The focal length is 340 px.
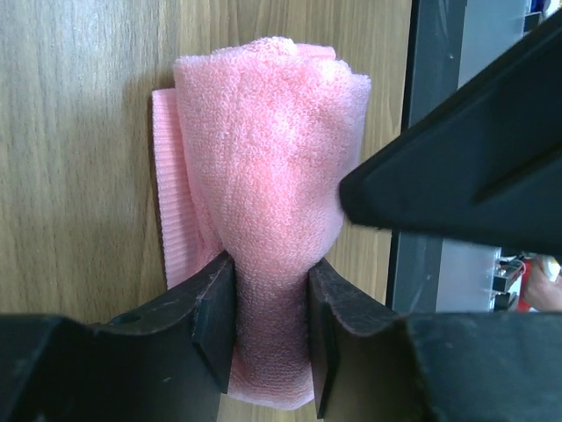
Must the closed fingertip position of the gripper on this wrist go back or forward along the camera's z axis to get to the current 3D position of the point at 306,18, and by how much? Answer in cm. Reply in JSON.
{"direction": "forward", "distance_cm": 4.0}

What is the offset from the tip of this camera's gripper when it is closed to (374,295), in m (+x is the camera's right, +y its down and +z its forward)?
(0.084, 0.053, 0.147)

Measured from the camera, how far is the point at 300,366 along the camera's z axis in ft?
0.433

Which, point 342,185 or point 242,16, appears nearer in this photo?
point 342,185

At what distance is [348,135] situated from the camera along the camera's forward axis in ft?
0.401

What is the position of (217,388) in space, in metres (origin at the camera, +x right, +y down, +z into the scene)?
(-0.021, 0.055, 0.108)

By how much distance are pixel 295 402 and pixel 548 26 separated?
0.453 feet

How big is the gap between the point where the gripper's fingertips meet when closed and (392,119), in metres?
0.194

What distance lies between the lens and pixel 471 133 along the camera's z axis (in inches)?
3.08

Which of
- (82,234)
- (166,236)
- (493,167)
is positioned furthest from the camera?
(166,236)

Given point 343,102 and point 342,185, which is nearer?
point 342,185

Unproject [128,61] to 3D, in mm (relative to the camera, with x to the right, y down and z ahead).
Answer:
(-55, -54, 120)

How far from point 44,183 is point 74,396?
8.6 centimetres

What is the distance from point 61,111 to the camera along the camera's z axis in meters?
0.106

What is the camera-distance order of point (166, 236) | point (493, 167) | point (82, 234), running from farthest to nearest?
point (166, 236) > point (82, 234) > point (493, 167)

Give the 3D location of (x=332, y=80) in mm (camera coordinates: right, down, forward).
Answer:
(16, -46, 116)

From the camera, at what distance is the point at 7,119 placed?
0.096m

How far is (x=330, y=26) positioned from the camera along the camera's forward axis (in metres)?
0.208

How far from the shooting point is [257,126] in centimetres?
11.7

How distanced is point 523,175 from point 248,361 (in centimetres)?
11.0

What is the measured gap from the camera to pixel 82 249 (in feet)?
0.378

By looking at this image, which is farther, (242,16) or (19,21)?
(242,16)

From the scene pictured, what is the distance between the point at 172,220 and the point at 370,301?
8.6 cm

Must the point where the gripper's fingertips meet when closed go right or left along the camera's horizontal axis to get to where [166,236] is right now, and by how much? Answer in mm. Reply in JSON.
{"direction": "left", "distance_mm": 41}

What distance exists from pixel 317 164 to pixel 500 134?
5.8 centimetres

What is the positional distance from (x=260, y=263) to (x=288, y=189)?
0.028m

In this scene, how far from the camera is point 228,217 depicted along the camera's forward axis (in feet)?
0.406
